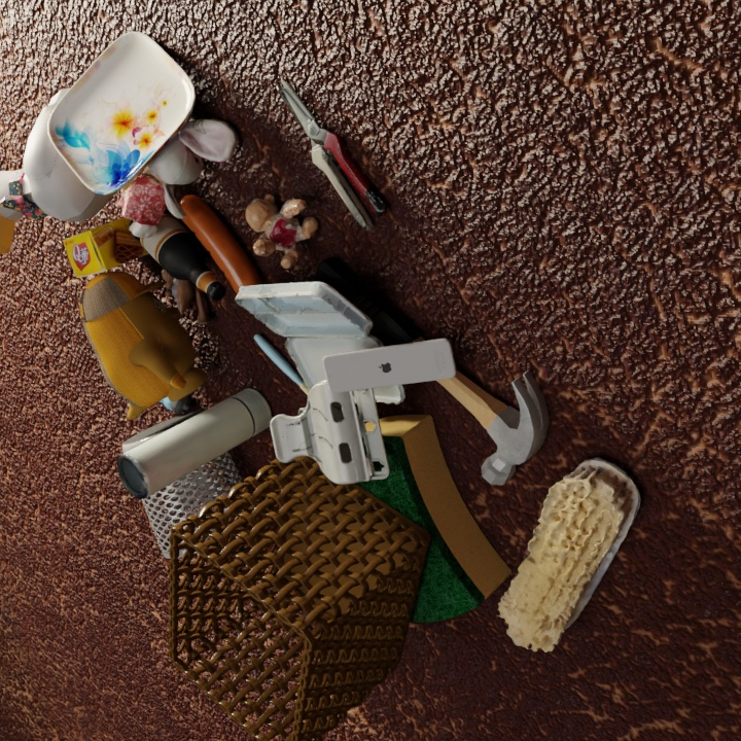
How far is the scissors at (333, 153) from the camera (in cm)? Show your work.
Edges: (279, 79), (377, 215)
True span across the view ≈ 18.8 cm
Span in pixels = sqrt((377 - 279)^2 + (215 - 79)^2) = 168 px
Focal length ≈ 940 px
Distance = focal length * true span / span in pixels = 940 * 18.8 / 168 = 105.2 cm
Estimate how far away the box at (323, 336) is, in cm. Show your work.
Edges: (240, 288), (402, 400)
True span across the view ≈ 23.8 cm
Span in pixels = sqrt((402 - 240)^2 + (400 - 288)^2) = 197 px
Distance = focal length * true span / span in pixels = 940 * 23.8 / 197 = 113.6 cm
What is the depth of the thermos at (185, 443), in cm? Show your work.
Edges: (121, 479), (264, 397)
True span across the view ≈ 22.6 cm
Span in pixels = sqrt((264 - 121)^2 + (479 - 397)^2) = 165 px
Distance = focal length * true span / span in pixels = 940 * 22.6 / 165 = 128.8 cm
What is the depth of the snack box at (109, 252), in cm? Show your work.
Edges: (70, 264), (138, 239)
True span across the view ≈ 10.5 cm
Span in pixels = sqrt((138 - 70)^2 + (264 - 239)^2) = 72 px
Distance = focal length * true span / span in pixels = 940 * 10.5 / 72 = 137.1 cm
